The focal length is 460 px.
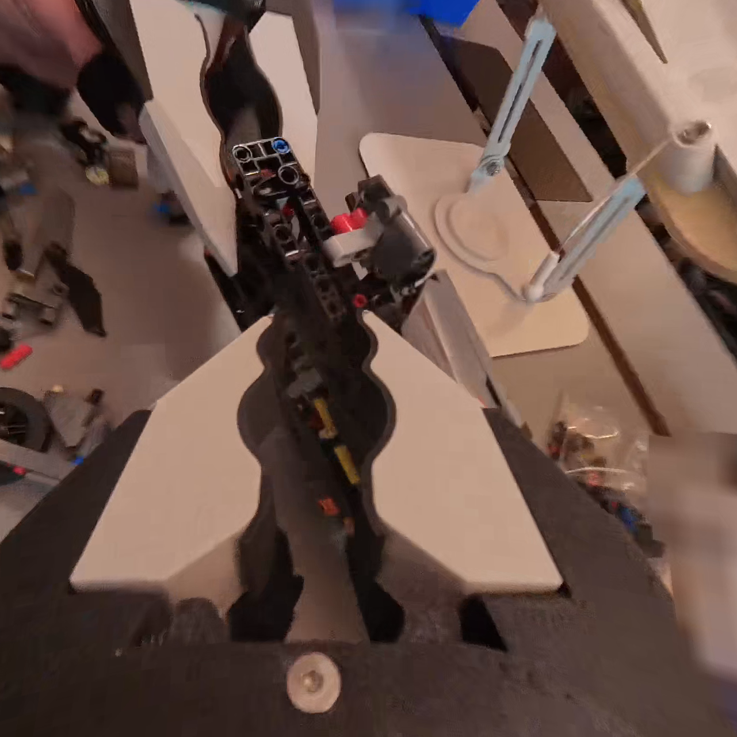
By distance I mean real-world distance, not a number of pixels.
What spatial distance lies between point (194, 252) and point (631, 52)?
0.829 feet

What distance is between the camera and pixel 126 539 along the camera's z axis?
6.5 centimetres

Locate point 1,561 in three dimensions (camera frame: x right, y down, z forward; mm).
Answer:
(-52, 27, 60)

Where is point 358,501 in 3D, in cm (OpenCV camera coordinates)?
(-0.5, 5.0, 17.7)

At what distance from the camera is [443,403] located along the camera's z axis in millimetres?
99

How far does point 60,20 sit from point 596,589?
9.96 inches

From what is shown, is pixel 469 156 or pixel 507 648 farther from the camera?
pixel 469 156

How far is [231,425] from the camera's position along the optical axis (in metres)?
0.087

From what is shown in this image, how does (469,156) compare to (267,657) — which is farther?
(469,156)

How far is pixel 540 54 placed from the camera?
346 millimetres

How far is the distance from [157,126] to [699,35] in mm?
245

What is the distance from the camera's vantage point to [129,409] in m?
0.229

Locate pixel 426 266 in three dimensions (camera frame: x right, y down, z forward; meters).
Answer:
(0.018, -0.033, 0.152)

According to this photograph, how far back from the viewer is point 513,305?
0.394 m

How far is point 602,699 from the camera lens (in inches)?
2.18

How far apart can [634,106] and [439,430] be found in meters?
0.231

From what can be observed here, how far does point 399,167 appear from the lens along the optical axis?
409mm

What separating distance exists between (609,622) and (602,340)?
1.348 ft

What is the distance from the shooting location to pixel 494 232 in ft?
1.356

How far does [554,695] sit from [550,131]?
0.634m
